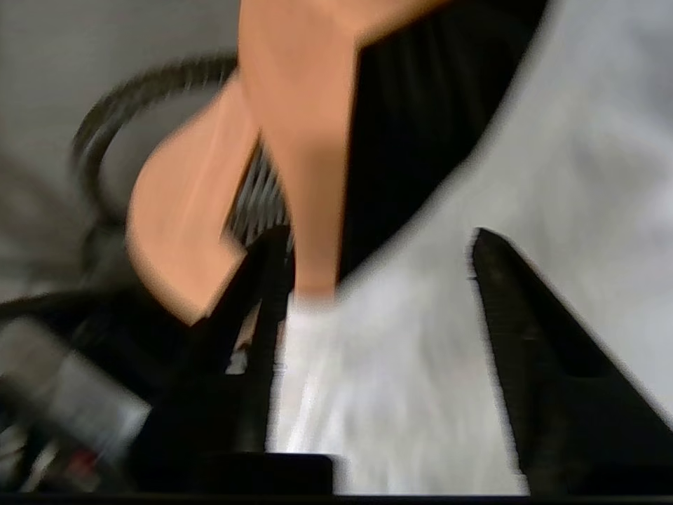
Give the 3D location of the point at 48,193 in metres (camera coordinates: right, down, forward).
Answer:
(-0.458, -0.094, 0.729)

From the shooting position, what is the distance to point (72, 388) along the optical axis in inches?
17.29

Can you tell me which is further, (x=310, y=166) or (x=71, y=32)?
(x=71, y=32)

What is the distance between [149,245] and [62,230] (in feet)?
2.156

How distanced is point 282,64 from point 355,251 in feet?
0.234

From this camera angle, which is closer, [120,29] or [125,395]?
[125,395]

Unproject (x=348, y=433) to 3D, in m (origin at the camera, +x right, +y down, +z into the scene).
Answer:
(0.006, 0.083, 0.207)

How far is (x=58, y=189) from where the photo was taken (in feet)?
2.354

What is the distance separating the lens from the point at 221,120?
172 mm

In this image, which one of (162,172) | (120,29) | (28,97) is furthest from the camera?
(28,97)

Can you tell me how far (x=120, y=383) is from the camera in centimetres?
44.1

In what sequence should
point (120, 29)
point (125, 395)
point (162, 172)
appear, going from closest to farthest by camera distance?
point (162, 172)
point (125, 395)
point (120, 29)

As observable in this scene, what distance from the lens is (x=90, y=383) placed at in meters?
0.437

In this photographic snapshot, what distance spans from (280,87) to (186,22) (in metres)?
0.492

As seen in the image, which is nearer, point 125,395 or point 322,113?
point 322,113

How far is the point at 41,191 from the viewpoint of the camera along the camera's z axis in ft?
2.406

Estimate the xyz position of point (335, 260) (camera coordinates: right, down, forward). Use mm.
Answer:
(0, 3, 176)

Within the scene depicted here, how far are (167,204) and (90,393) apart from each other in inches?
13.30

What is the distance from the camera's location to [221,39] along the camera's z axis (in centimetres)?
54.6

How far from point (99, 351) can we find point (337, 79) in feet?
1.385

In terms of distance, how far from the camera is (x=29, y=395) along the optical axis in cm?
44.3

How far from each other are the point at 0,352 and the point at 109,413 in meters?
0.125

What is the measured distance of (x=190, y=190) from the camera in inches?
7.23
